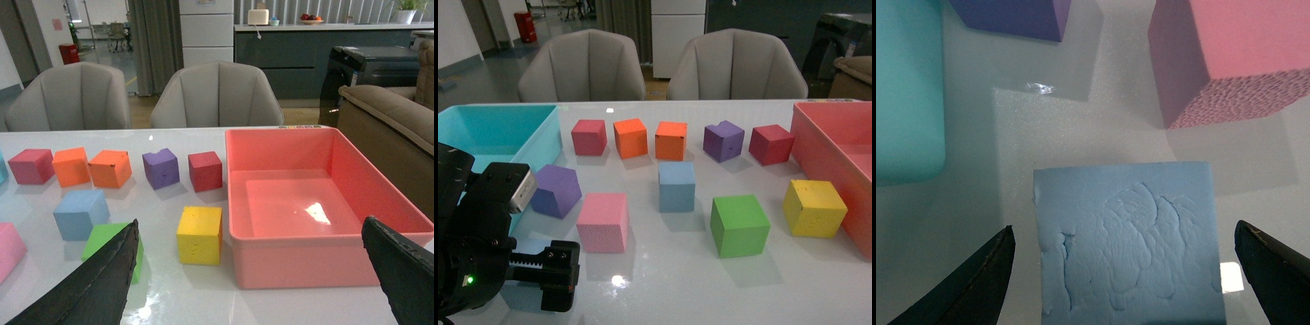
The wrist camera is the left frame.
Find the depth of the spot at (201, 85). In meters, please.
About 1.030 m from the camera.

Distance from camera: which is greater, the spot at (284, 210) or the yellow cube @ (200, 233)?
The spot at (284, 210).

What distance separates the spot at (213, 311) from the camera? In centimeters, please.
It's roughly 34.7 cm from the lens.

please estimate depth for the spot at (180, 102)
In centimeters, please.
101.9 cm from the camera.

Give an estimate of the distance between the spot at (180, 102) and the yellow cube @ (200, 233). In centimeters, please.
~73.3 cm

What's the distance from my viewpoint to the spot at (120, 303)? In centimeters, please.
8.5 cm, roughly.

